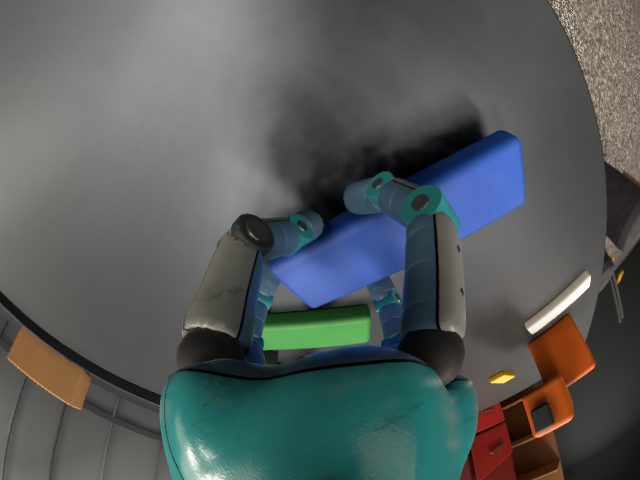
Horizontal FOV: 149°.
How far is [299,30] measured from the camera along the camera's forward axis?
79 millimetres

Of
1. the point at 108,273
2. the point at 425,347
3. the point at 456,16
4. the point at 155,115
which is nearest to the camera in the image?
the point at 425,347

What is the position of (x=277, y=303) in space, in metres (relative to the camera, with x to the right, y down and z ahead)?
(-0.035, 0.052, 0.194)

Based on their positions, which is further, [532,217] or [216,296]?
[532,217]

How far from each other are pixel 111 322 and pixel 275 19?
1.240 ft

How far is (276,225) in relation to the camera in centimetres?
8.7

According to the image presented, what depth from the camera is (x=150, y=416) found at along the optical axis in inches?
57.89

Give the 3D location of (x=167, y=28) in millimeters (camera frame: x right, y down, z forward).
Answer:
(-74, -102, 69)

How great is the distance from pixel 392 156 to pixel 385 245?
47mm

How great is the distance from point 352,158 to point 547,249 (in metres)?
0.22

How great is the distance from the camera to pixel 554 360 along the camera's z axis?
0.26 metres

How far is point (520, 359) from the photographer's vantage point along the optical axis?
1.331 ft

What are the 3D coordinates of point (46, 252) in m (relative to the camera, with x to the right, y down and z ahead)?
(-0.324, 0.015, 0.155)

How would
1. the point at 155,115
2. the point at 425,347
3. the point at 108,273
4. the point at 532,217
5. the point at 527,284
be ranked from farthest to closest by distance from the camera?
the point at 527,284 → the point at 108,273 → the point at 532,217 → the point at 155,115 → the point at 425,347

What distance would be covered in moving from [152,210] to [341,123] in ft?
0.42

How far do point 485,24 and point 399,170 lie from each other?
100 millimetres

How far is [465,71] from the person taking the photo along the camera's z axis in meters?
0.09

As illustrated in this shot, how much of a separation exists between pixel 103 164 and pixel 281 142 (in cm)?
12.2

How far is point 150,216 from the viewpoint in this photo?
0.14 m

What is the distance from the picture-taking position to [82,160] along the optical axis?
0.10 metres

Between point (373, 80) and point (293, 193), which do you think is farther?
point (293, 193)

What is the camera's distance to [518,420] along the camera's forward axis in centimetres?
194.8

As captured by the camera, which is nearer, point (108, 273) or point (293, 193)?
point (293, 193)
